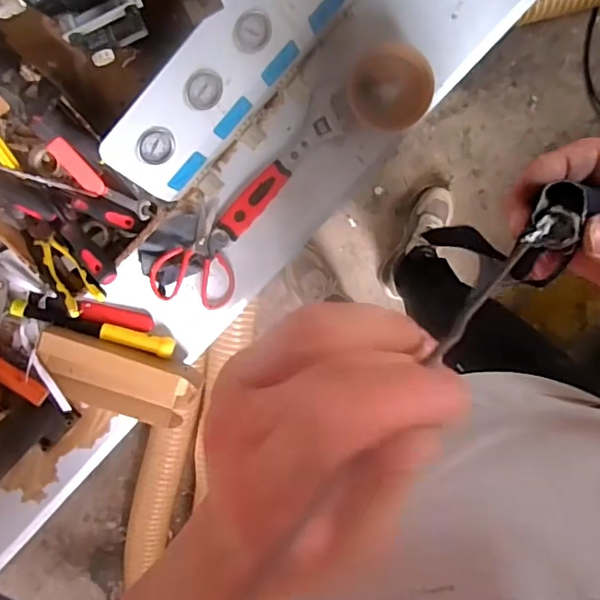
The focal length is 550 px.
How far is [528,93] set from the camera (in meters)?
1.27

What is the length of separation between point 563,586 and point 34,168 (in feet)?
2.52

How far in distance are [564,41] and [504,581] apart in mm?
1328

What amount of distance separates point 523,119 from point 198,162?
35.92 inches

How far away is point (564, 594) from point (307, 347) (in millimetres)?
151

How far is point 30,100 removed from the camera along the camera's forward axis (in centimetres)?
59.5

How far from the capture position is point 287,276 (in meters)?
1.37

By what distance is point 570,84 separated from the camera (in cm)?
126.7

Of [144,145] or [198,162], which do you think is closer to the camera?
[144,145]

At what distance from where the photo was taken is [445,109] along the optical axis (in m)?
1.28

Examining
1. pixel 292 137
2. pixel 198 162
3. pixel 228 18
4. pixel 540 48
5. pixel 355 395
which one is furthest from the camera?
pixel 540 48

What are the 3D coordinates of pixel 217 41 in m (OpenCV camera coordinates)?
(-0.095, -0.295, 0.603)

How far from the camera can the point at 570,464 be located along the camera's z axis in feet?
1.03

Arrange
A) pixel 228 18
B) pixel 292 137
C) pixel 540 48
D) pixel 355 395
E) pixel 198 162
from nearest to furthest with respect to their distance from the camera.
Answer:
pixel 355 395, pixel 228 18, pixel 198 162, pixel 292 137, pixel 540 48

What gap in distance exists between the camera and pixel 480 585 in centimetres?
25.0

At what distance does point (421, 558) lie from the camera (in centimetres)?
26.7

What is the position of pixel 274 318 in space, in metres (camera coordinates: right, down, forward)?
(-0.069, 0.043, 1.421)

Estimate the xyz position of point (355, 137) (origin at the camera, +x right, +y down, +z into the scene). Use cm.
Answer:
(7.7, -23.2, 77.3)

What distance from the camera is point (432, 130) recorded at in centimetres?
129.5

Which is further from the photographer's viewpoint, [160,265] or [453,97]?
[453,97]

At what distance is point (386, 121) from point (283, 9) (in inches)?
8.53

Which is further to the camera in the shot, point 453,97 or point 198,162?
point 453,97

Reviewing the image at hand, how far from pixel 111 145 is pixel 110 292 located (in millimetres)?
248
